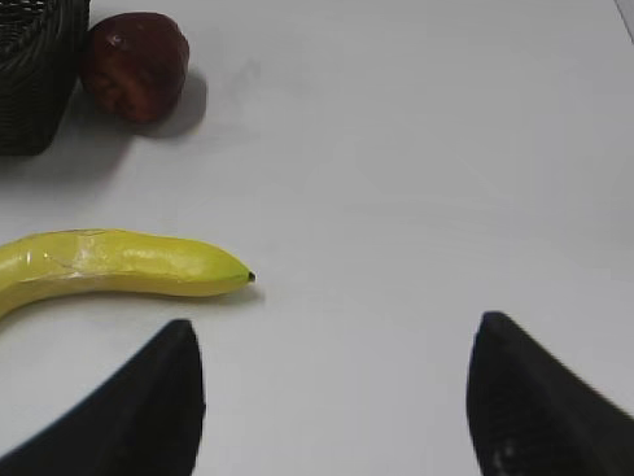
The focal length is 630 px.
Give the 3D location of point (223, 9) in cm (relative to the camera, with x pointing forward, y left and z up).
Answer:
(59.9, 8.6, 21.2)

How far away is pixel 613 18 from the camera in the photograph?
1.914 feet

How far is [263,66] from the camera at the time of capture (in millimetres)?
545

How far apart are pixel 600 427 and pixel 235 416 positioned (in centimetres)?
29.5

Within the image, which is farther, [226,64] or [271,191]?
[226,64]

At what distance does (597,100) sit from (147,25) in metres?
0.355

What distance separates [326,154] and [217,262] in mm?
142

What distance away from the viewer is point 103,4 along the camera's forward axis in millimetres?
604

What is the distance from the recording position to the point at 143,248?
1.258ft

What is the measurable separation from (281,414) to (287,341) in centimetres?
4.5

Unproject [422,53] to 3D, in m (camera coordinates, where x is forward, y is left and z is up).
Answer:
(0.551, -0.091, 0.160)

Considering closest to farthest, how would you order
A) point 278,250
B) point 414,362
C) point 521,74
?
point 414,362
point 278,250
point 521,74

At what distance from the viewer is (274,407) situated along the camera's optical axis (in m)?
0.356

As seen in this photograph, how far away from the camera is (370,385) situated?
360 millimetres

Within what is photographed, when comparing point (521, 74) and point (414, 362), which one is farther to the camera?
point (521, 74)

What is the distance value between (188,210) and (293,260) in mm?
86

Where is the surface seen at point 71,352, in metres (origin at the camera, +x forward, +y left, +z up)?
(0.386, 0.145, -0.067)

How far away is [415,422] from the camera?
347mm

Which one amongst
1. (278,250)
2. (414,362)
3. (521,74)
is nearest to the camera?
(414,362)

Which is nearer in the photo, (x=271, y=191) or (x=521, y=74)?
(x=271, y=191)

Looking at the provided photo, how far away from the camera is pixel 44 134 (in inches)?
18.66

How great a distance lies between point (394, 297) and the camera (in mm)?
396

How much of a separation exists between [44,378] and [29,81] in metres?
0.184
